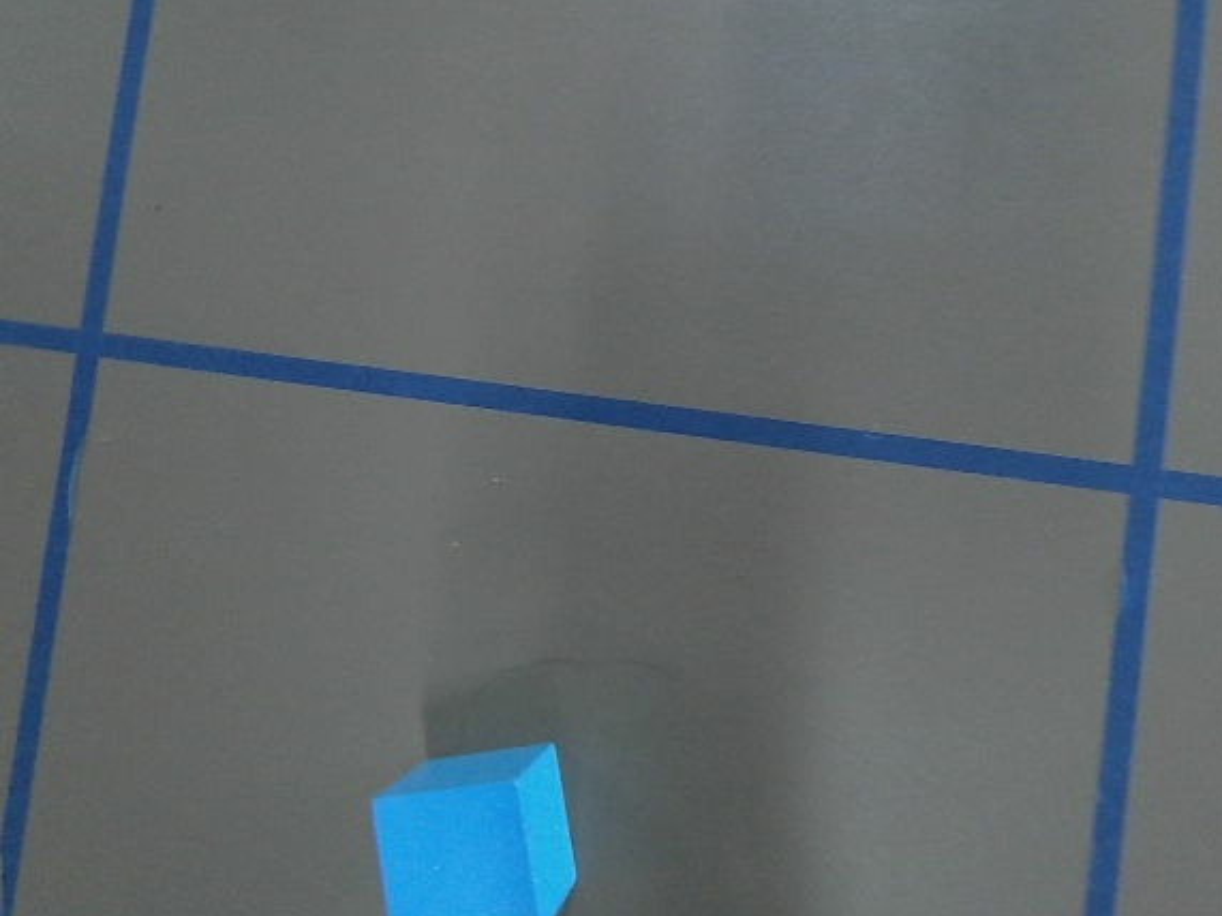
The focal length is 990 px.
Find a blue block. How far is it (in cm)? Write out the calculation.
Pixel: (474, 833)
Edge pixels: (382, 863), (568, 835)
Apparent size = √((568 − 382)² + (863 − 835)²) = 188 px
Actual size ≈ 6.5 cm
Distance = focal length × actual size ÷ apparent size = 990 × 6.5 ÷ 188 = 34.2 cm
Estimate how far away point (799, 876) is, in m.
0.355
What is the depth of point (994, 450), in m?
0.356
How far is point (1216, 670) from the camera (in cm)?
34.4
